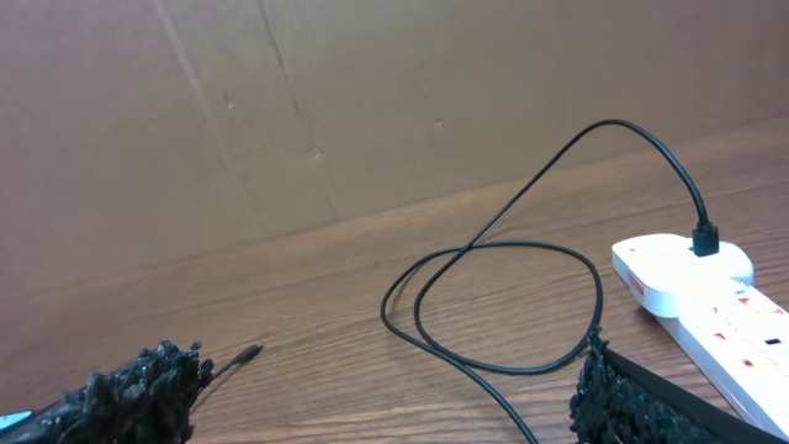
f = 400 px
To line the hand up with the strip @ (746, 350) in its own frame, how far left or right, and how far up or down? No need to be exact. Go 8 in to the right and 4 in down.
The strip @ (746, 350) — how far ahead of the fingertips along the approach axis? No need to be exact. 5 in from the fingertips.
